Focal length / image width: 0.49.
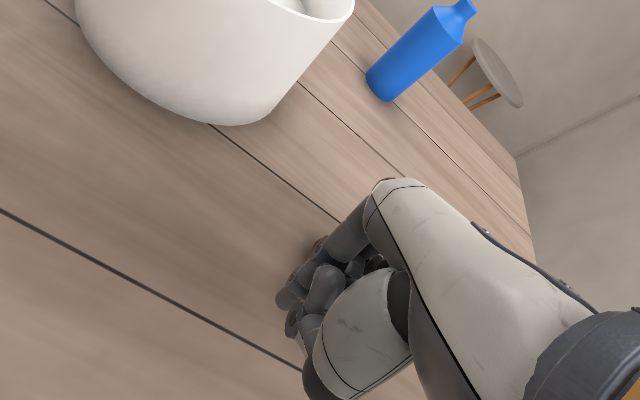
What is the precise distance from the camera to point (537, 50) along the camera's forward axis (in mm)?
2508

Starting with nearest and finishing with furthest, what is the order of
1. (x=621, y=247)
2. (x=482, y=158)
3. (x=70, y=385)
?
(x=70, y=385) → (x=482, y=158) → (x=621, y=247)

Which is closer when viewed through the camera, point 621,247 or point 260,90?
point 260,90

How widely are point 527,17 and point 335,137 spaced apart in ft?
9.133

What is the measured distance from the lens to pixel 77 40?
254 millimetres

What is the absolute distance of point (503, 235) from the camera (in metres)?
0.605

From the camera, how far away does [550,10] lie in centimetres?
231.2

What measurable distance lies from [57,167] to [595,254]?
9.029 feet

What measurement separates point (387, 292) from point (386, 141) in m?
0.412

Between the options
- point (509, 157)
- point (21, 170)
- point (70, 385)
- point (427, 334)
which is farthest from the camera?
point (509, 157)

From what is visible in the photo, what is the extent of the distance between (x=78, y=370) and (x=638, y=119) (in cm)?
345.2

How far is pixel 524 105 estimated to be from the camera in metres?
2.826

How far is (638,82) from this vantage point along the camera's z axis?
247.8 centimetres

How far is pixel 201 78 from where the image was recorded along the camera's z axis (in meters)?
0.250

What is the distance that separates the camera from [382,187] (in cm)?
13.5

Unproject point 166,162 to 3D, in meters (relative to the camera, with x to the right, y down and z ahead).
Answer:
(-0.122, -0.030, 0.256)

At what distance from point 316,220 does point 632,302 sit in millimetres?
2357

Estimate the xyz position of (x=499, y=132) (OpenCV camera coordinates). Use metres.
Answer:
(1.704, -0.641, 3.063)

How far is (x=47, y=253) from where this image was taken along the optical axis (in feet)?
0.617

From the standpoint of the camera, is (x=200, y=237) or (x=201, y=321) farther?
(x=200, y=237)

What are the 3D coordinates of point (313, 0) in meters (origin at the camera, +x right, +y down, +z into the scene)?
(-0.007, -0.210, 0.340)

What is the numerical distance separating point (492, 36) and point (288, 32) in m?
2.913
